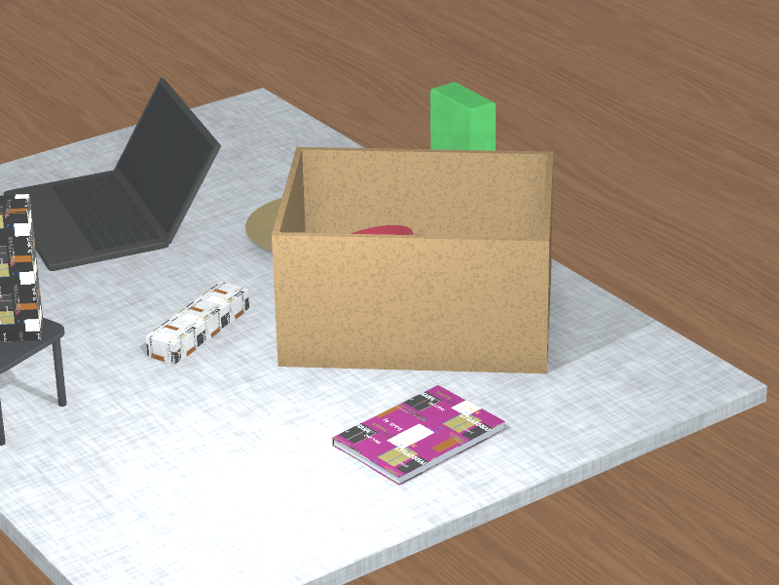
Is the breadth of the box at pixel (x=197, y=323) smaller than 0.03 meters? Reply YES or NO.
NO
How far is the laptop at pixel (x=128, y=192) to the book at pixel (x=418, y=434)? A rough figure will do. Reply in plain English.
A straight line from the laptop at pixel (x=128, y=192) to the book at pixel (x=418, y=434) would be 0.9 meters long.
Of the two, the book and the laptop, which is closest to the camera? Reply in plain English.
Between the laptop and the book, the nearer to the camera turns out to be the book.
